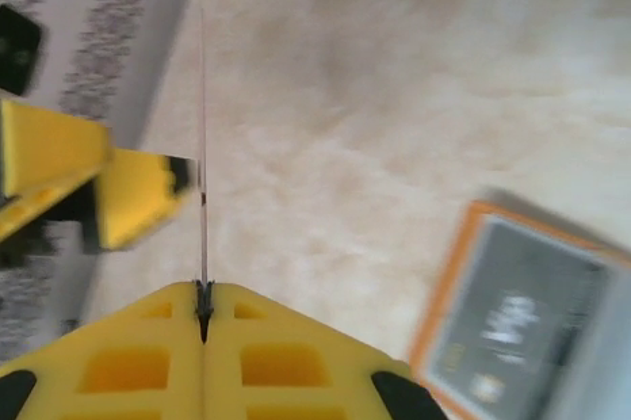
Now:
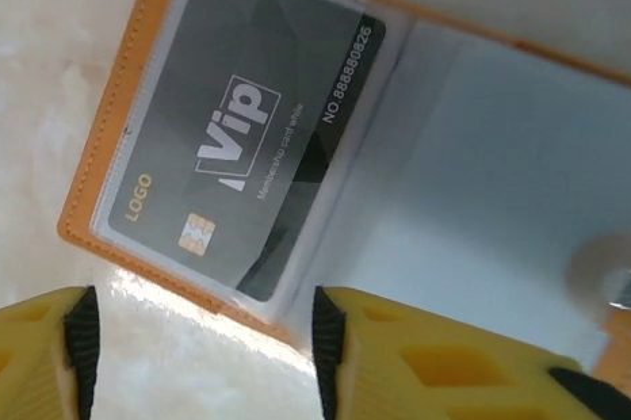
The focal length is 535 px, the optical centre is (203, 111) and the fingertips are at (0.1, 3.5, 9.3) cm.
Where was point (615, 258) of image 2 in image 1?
out of view
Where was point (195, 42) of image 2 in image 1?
[489, 269]
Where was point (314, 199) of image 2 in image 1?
[567, 379]
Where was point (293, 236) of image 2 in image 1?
[554, 401]
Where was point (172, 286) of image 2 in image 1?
out of view
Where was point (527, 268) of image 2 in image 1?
out of view
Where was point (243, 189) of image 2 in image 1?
[522, 363]
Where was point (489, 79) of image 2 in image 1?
out of view
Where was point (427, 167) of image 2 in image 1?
out of view
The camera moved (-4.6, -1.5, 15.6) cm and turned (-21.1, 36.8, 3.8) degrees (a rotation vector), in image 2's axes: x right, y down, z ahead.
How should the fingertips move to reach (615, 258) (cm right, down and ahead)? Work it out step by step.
Same point in image 1: out of view, so can't triangulate
Depth: about 11.3 cm
Right of the camera = (x - centre x) * depth / focal length = (615 - 203) * 11.3 / 535 = 8.7 cm
Down from the camera = (y - centre y) * depth / focal length = (258 - 111) * 11.3 / 535 = 3.1 cm
From the fingertips = (right, down, depth) - fingertips = (8.7, 3.1, 11.3) - (0.1, 3.5, 9.3) = (8.6, -0.4, 2.0) cm
Would the fingertips close on that exact spot? no
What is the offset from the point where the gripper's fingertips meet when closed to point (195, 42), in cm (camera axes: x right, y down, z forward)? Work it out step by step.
Same point in image 1: (489, 269)
Lens distortion: small
Corrected for the turn = (489, 269) rotated by (21.1, -36.8, -3.8) degrees = (117, 50)
Shift in x = 117 - 195 = -78 px
Pixels from centre = 117 - 203 = -86 px
Depth = (focal length * move right - pixels from centre * move ahead) / shift = (535 * (-4.6) - (-86) * 15.6) / (-78) = (-2461 - (-1341.6)) / (-78) = -1119.4 / (-78) = 14.4 cm
Right of the camera = (x - centre x) * depth / focal length = (195 - 203) * 14.4 / 535 = -0.2 cm
Down from the camera = (y - centre y) * depth / focal length = (42 - 111) * 14.4 / 535 = -1.9 cm
From the fingertips = (right, down, depth) - fingertips = (-0.2, -1.9, 14.4) - (0.1, 3.5, 9.3) = (-0.3, -5.4, 5.1) cm
Would the fingertips close on that exact spot? no
